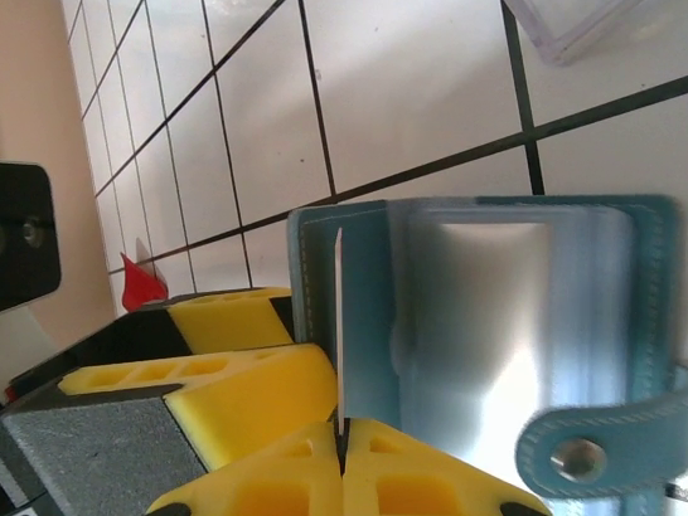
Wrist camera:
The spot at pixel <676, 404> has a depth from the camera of 118 mm.
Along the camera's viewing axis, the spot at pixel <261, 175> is 279 mm out.
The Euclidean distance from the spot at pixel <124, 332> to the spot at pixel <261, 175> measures 124 mm.
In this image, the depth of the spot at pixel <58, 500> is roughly 103 mm.
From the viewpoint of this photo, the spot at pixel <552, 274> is 135 mm away.
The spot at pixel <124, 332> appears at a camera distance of 188 mm.
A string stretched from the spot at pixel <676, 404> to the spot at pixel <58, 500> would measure 142 mm.
